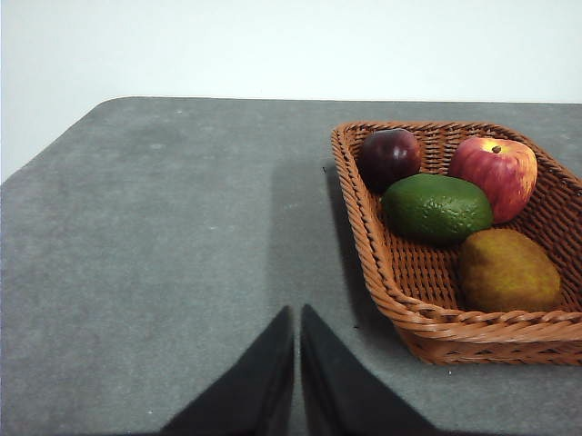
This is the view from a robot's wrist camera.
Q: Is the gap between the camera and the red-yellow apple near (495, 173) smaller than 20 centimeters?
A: No
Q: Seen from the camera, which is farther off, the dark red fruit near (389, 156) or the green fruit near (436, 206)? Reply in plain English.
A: Of the pair the dark red fruit near (389, 156) and the green fruit near (436, 206), the one farther out is the dark red fruit.
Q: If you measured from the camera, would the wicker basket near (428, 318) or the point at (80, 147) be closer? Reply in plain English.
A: Checking the wicker basket near (428, 318) against the point at (80, 147), the one with less depth is the wicker basket near (428, 318).
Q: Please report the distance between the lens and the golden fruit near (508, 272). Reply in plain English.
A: The golden fruit near (508, 272) lies at roughly 25.9 centimeters from the camera.
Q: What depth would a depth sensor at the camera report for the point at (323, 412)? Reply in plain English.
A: The point at (323, 412) has a depth from the camera of 8.5 centimeters.
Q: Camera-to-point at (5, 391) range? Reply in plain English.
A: The distance between the camera and the point at (5, 391) comes out to 22.8 centimeters.
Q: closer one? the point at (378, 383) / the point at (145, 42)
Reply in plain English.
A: Of the point at (378, 383) and the point at (145, 42), the camera is closer to the point at (378, 383).
